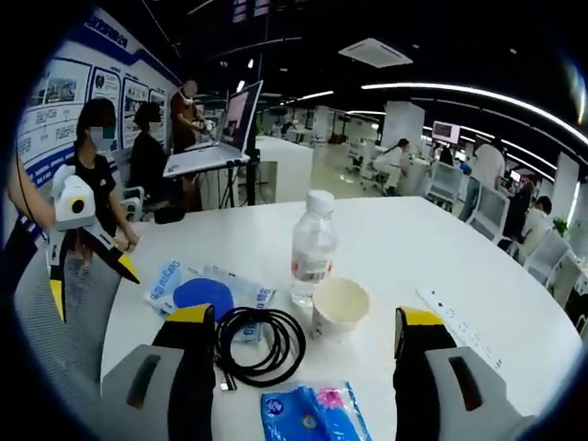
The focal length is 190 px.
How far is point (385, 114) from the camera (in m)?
4.71
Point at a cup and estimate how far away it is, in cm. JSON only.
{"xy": [342, 302], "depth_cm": 20.9}
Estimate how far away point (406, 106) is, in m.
4.26
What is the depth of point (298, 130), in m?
4.96
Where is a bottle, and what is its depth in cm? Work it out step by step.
Position in the image: (313, 241)
Edges: (292, 247), (334, 249)
Size in the image = √((334 - 292)² + (249 - 247)²) = 42 px
Actual size ≈ 5.2 cm
Distance = focal length × actual size / size in the image = 190 × 5.2 / 42 = 23.5 cm
